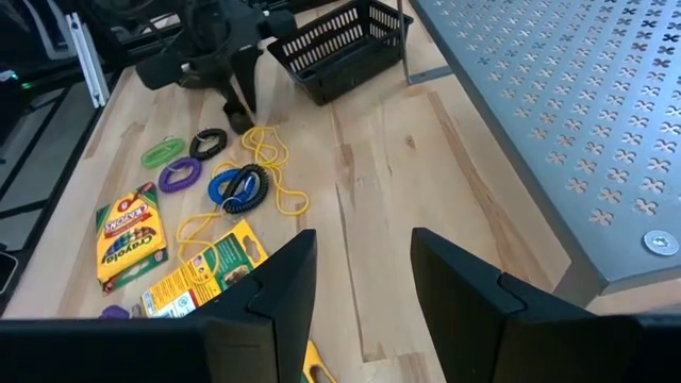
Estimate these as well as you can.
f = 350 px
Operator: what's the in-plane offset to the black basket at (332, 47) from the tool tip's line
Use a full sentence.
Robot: Depth aside, aligning with the black basket needs a move of 0.020 metres left and 0.072 metres up.
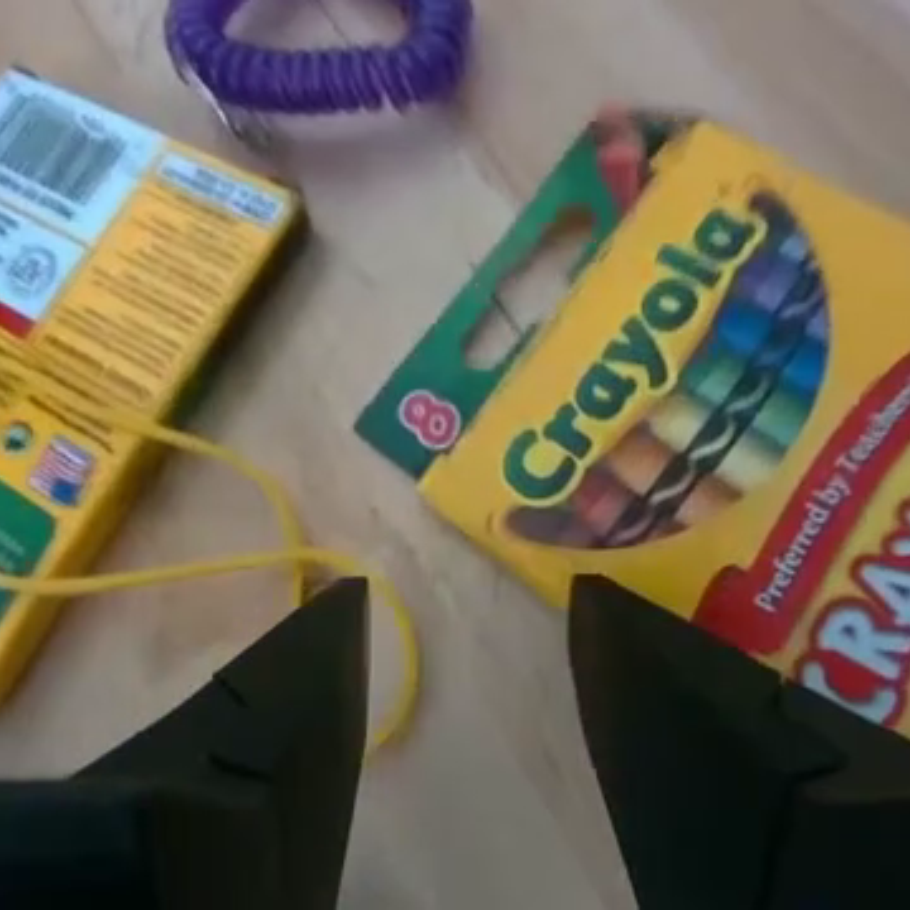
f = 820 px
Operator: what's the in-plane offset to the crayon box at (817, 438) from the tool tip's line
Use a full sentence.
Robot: Depth aside, aligning with the crayon box at (817, 438) needs a move of 0.045 metres right and 0.022 metres up.
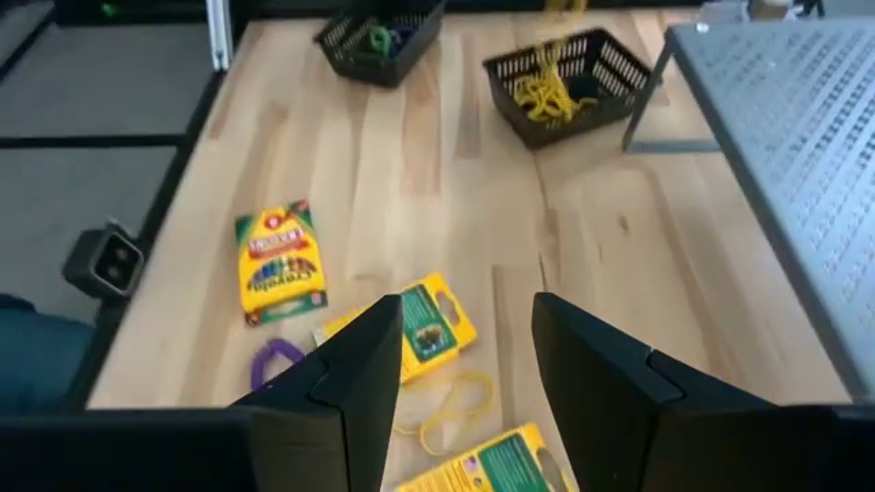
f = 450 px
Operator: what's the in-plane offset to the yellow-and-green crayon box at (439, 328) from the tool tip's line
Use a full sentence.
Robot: Depth aside, aligning with the yellow-and-green crayon box at (439, 328) needs a move of 0.008 metres left and 0.132 metres down.
